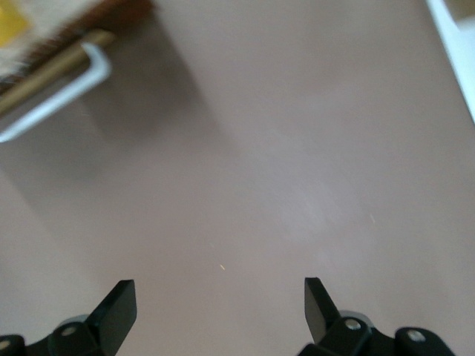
Q: Compute the lateral displacement of the handle seen at column 98, row 72 from the center of the fingertips. I need it in cm. Answer in JSON. Count left as positive.
A: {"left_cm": 14.3}
Q: What is the full left/right, up/down, forward/back move of the jaws toward the yellow block seen at column 13, row 24? I need it in cm. Answer in JSON. Use signs: + is left and down and forward.
A: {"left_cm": 21.0, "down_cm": -19.8, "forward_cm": 14.3}
Q: How big a vertical shift, in the gripper's own frame, aims the gripper at the handle seen at column 98, row 72? I need it in cm. Answer in JSON. Positive means down.
A: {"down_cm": -15.9}
Q: In the approach direction, what's the distance between the fingertips and the handle seen at column 98, row 72? I need it in cm. Answer in JSON.
A: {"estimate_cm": 17.2}
